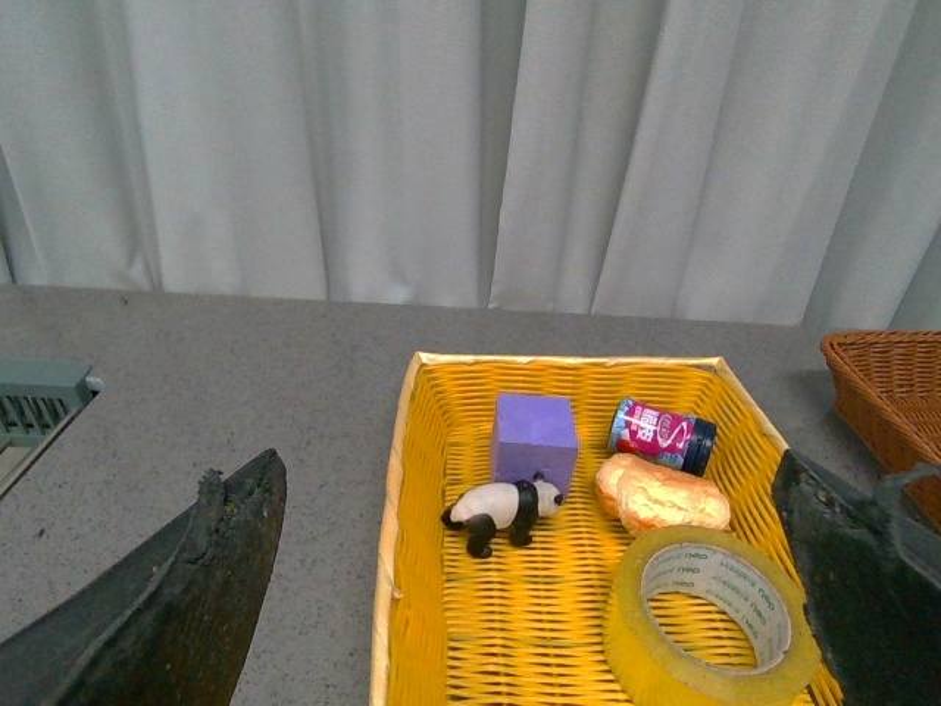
Question for the scene: gripper goes 31 cm ahead in its facing direction — is the yellow tray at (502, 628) still beyond it? Return a boolean.
Answer: False
How much left-right adjustment before the fingers are lined up with the purple cube? In cm, please. A rough figure will do.
Answer: Right by 4 cm.
What tool-frame translation puts the tip on the tape? In cm, please. A rough figure will do.
Answer: Right by 14 cm, then down by 23 cm, then forward by 18 cm.
Up or down, and how much, to bring the fingers in line with the yellow tray in the wrist camera picture? In cm, please. A rough figure will do.
Answer: Down by 26 cm.
How far ahead of your fingertips is the purple cube, counting only the way the gripper faces? In cm, please. A rough figure will do.
Answer: 26 cm.
